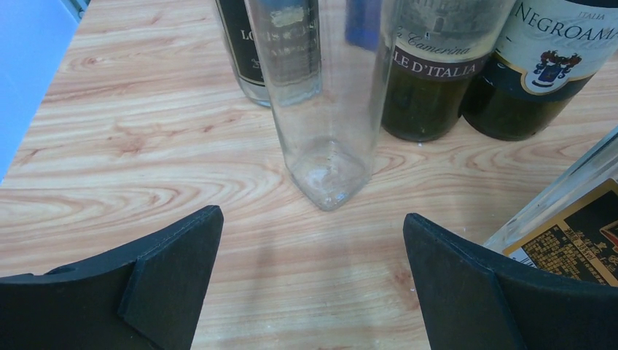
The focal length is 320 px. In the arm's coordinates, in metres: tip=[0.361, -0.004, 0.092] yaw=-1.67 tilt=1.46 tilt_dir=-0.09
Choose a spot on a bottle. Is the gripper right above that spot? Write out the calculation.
Bottle: pixel (557, 44)
Spot straight below the gripper: (323, 269)
Gap right in the picture ≈ 0.144 m
Gap up in the picture ≈ 0.102 m
Picture right, in the arm's axes = (cos(yaw), sin(yaw)) = (cos(-1.67), sin(-1.67)) = (-0.099, -0.995)
Picture up, in the arm's axes = (-sin(yaw), cos(yaw)) = (0.995, -0.099)
Move = gap right × picture right + gap up × picture up = 0.144 × (-0.099, -0.995) + 0.102 × (0.995, -0.099) = (0.087, -0.153) m
Target = tip + move = (0.361, -0.004) + (0.087, -0.153) = (0.448, -0.157) m
Length of the move = √(0.087² + (-0.153)²) = 0.176 m
Lined up (within 0.02 m)? 0.176 ≥ 0.02, so no
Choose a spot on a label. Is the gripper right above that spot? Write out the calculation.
Label: pixel (243, 61)
Spot straight below the gripper: (323, 269)
Gap right in the picture ≈ -0.059 m
Gap up in the picture ≈ 0.145 m
Picture right, in the arm's axes = (cos(yaw), sin(yaw)) = (cos(-1.67), sin(-1.67)) = (-0.099, -0.995)
Picture up, in the arm's axes = (-sin(yaw), cos(yaw)) = (0.995, -0.099)
Move = gap right × picture right + gap up × picture up = -0.059 × (-0.099, -0.995) + 0.145 × (0.995, -0.099) = (0.150, 0.044) m
Target = tip + move = (0.361, -0.004) + (0.150, 0.044) = (0.511, 0.040) m
Length of the move = √(0.150² + 0.044²) = 0.156 m
Lined up (within 0.02 m)? 0.156 ≥ 0.02, so no
